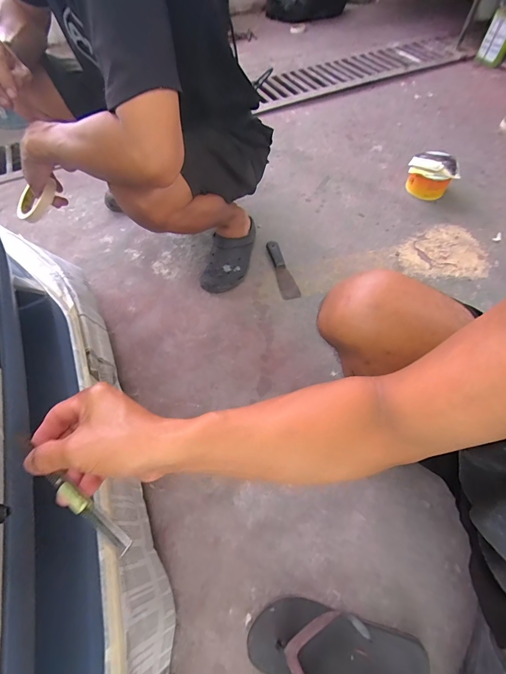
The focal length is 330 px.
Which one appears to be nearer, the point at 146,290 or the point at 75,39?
the point at 75,39

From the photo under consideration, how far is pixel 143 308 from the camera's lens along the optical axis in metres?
0.850

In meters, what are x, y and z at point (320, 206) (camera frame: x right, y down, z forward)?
(0.207, -0.400, 1.017)

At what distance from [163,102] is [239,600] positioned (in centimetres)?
75.9

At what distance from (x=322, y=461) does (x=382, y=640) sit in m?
0.439

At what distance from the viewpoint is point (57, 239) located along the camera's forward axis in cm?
97.9

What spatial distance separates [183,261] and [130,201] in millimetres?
390

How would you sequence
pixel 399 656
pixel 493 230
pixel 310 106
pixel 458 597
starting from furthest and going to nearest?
pixel 310 106, pixel 493 230, pixel 458 597, pixel 399 656

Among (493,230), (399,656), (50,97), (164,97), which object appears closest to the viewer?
(164,97)

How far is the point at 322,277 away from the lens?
90.9 centimetres

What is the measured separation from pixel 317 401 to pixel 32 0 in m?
0.905

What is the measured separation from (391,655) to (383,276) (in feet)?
1.890

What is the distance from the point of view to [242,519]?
0.626 m

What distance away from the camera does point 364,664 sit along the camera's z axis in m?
0.506

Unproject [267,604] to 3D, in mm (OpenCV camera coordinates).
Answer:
(25, 443, 548)

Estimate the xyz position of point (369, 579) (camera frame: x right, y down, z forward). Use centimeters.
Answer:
(20.0, 41.6, 56.9)

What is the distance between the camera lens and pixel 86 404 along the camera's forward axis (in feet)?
0.962

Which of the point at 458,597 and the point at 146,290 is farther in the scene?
the point at 146,290

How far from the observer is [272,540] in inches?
23.69

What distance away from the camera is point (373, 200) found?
1.070m

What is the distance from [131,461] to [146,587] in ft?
1.103

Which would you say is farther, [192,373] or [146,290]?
[146,290]

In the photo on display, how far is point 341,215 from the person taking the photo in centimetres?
103.0
